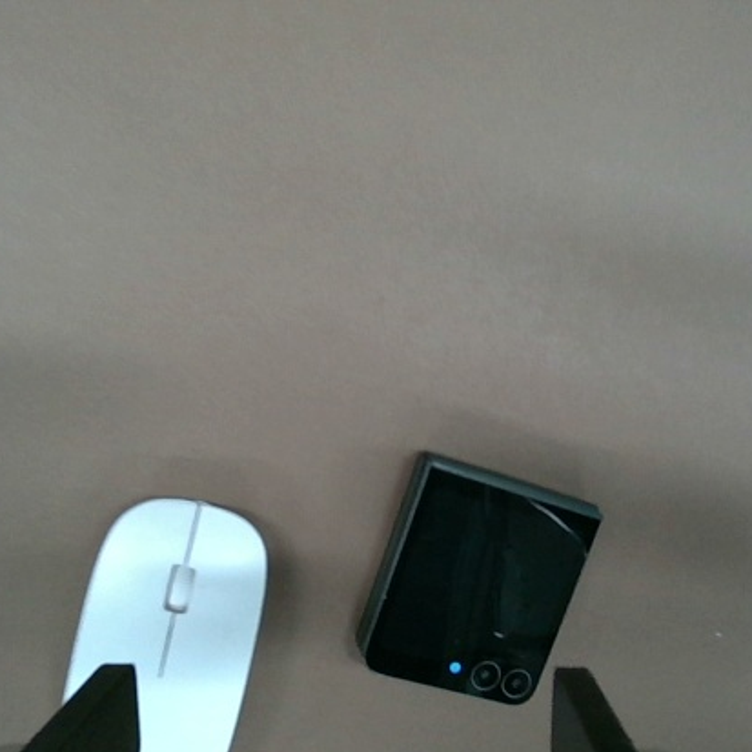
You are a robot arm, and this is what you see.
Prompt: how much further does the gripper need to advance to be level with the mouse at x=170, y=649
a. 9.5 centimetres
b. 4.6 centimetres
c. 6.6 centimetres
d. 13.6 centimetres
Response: c

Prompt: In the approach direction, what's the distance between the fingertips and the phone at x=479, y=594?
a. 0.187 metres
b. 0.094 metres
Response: b

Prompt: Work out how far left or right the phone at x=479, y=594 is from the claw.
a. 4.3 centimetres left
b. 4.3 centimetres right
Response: b

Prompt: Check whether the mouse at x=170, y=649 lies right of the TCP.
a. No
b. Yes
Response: a

